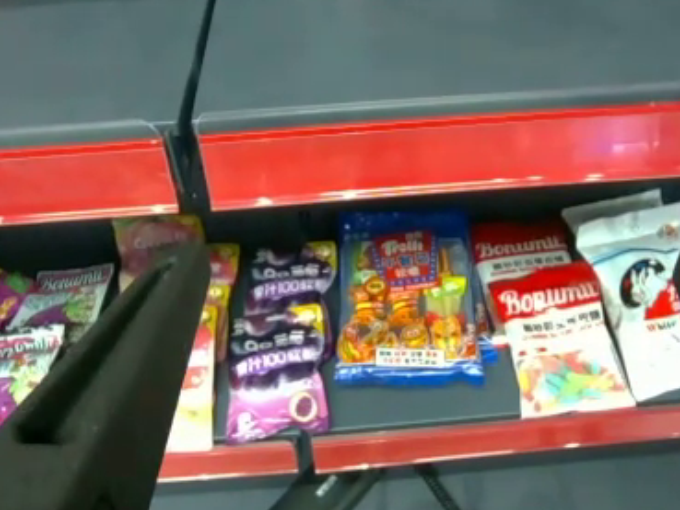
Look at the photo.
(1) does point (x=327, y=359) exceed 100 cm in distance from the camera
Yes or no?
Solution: no
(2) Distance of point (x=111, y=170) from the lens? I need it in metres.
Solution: 0.328 m
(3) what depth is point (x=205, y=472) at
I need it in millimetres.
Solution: 645 mm
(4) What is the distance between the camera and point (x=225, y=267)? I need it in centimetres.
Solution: 75.6 cm
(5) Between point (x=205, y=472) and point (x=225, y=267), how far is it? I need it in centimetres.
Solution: 24.3 cm
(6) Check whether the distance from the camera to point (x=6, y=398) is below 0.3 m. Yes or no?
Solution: no
